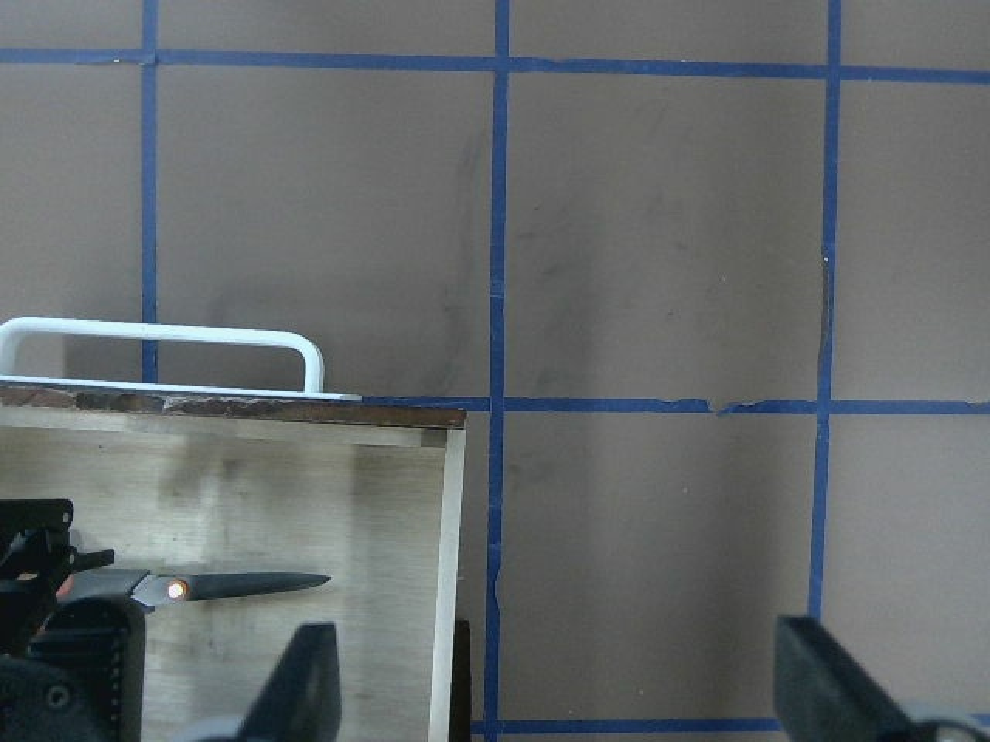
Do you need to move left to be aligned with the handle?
Yes.

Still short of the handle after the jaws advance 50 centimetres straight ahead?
No.

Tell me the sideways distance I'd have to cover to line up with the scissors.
Left: 20.1 centimetres.

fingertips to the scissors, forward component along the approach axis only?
22.4 centimetres.

